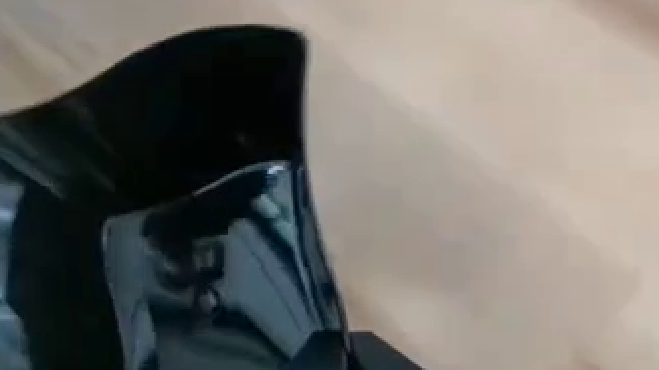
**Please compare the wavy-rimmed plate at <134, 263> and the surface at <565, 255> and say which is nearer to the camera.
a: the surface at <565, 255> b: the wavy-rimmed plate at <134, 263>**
b: the wavy-rimmed plate at <134, 263>

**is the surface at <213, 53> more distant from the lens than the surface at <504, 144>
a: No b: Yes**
a: No

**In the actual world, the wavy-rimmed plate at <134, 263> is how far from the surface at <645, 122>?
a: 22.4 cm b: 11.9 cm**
b: 11.9 cm

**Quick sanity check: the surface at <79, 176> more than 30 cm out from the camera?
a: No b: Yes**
a: No

